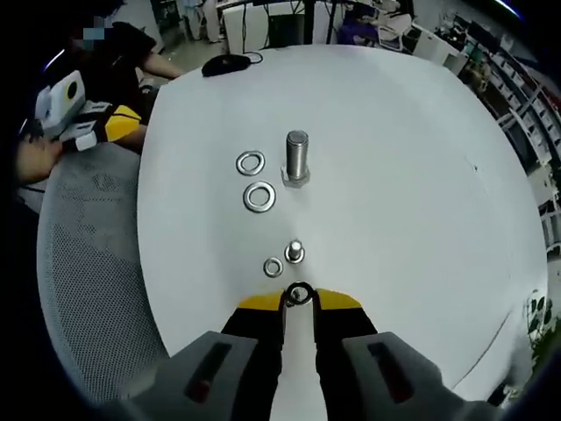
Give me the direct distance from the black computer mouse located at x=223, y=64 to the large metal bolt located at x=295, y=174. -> 32.7 cm
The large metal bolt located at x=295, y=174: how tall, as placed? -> 6.8 cm
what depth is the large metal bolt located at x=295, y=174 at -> 19.3 cm
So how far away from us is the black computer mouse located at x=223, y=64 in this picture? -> 28.6 cm
